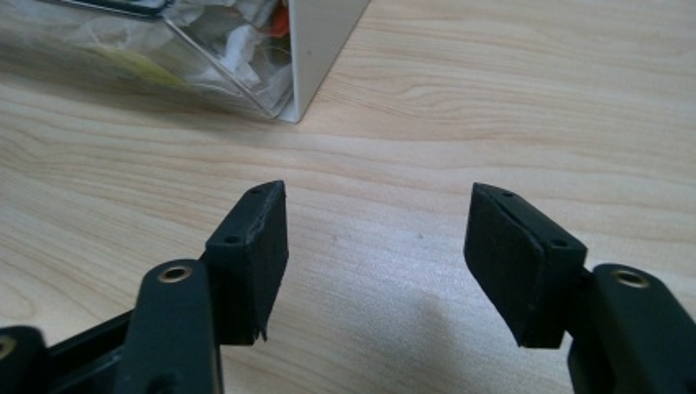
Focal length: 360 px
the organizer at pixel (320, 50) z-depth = 0.17 metres
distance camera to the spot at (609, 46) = 0.20 metres
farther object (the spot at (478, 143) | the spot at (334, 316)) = the spot at (478, 143)
